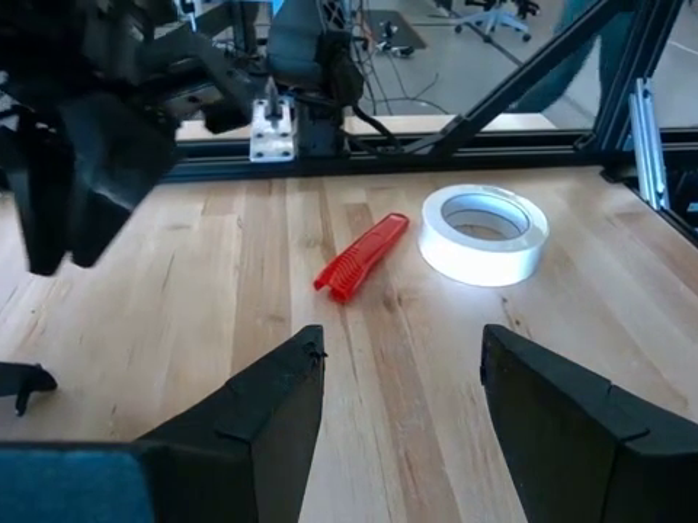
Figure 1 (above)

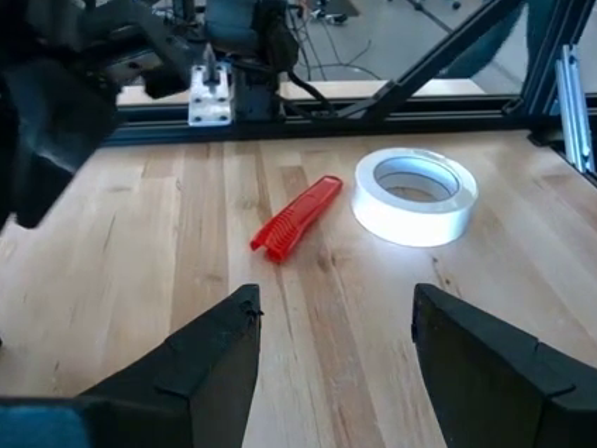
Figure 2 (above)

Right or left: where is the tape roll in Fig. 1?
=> right
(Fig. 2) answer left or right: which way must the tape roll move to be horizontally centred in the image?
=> left
